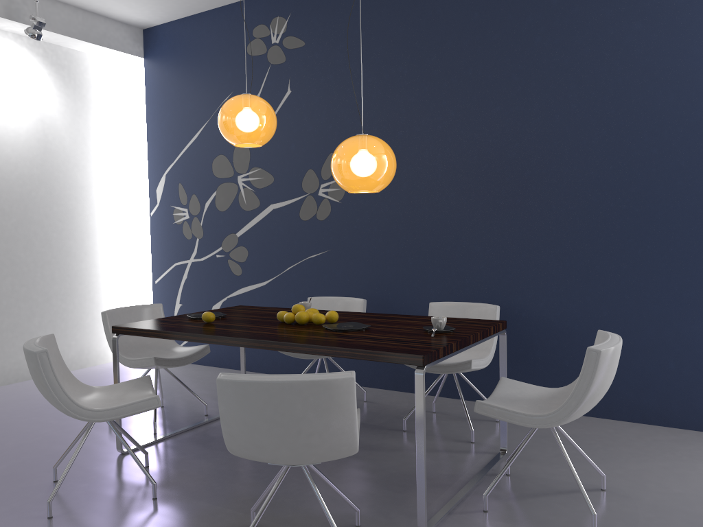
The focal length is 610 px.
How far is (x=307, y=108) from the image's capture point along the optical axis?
5343 mm

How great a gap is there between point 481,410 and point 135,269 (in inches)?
195

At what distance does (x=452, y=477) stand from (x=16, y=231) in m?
4.55

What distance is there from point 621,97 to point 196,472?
3.53 metres

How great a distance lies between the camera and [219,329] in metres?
3.42

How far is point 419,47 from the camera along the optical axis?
4.75m

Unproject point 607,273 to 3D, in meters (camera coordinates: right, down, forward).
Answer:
(1.73, 0.07, 4.11)

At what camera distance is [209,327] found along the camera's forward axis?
3482 mm

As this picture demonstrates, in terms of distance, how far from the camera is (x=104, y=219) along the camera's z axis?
637 centimetres

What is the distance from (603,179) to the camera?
13.4 feet

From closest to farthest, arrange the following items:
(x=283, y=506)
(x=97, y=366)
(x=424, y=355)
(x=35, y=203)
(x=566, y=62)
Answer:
(x=424, y=355) → (x=283, y=506) → (x=566, y=62) → (x=35, y=203) → (x=97, y=366)

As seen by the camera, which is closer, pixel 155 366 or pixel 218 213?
pixel 155 366

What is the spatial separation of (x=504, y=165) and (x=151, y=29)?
4.09 meters

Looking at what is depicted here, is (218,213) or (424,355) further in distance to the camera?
(218,213)

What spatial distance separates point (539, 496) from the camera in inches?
117

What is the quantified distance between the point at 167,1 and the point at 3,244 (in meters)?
2.68

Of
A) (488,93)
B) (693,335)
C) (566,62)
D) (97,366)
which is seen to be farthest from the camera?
(97,366)

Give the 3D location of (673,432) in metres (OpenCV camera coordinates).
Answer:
(2.04, 1.07, 3.86)

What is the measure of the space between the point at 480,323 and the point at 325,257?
2164 mm

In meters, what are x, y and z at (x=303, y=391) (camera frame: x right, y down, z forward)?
(-0.17, 0.45, 2.12)

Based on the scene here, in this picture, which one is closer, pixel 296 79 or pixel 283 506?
pixel 283 506

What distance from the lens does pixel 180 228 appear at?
6.26 metres

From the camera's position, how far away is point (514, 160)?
4.41 meters
